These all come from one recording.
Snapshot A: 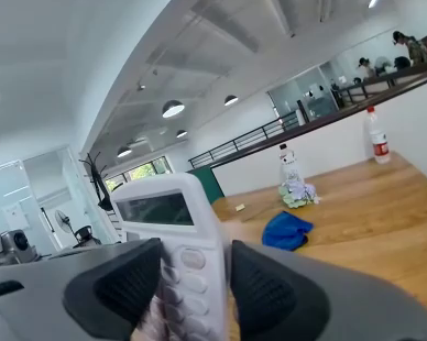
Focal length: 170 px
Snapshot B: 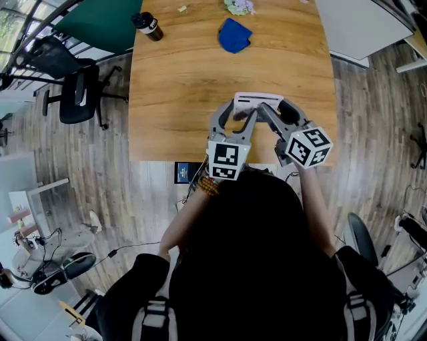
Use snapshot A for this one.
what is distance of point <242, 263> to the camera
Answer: 8.3 cm
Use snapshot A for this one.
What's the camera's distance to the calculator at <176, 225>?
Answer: 9.5 cm
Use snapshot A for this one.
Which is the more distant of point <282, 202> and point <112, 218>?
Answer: Point <112, 218>
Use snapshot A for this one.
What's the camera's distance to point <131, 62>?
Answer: 124.9 cm
